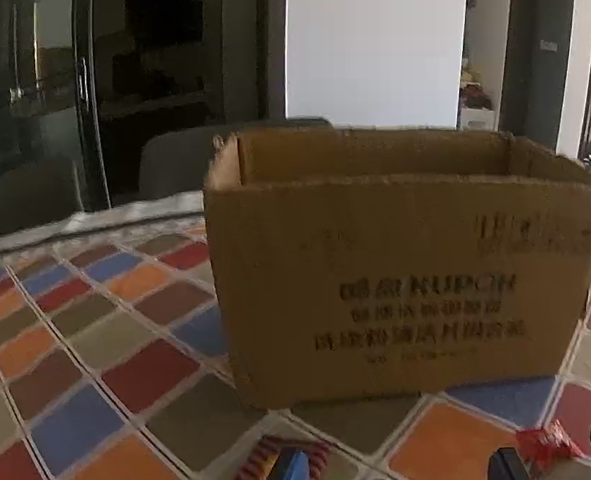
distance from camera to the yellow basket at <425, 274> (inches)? I can't see the yellow basket here.
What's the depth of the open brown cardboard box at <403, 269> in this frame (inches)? About 8.8 inches.
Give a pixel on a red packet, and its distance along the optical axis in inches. <545, 447>, 7.6 inches
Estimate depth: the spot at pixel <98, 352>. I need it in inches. Looks like 13.7 inches.
